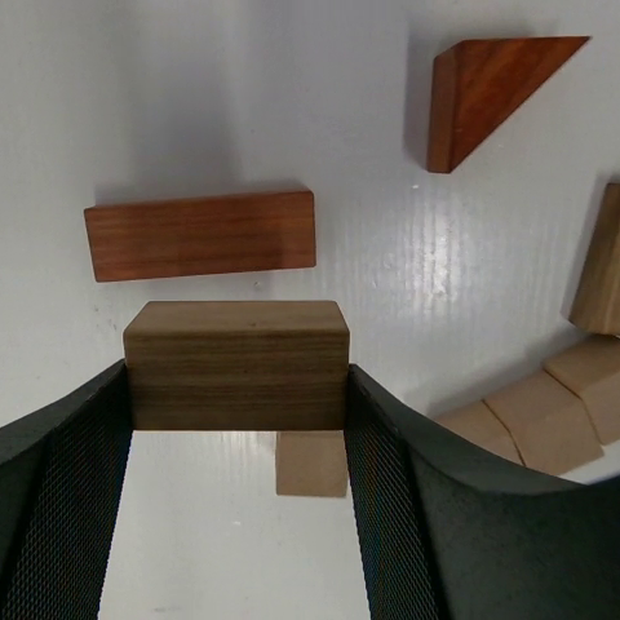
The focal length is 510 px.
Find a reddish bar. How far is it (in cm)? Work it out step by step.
Pixel: (199, 235)
Endpoints: (89, 244), (314, 227)
Apparent span = √((314 - 89)² + (244 - 227)²) = 226 px
True span ≈ 9.0 cm
Depth = focal length × true span / apparent span = 510 × 9.0 / 226 = 20.3 cm
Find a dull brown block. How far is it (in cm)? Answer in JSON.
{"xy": [234, 364], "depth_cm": 13.5}
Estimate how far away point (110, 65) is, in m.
0.192
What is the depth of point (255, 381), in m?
0.136
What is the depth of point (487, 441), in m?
0.207
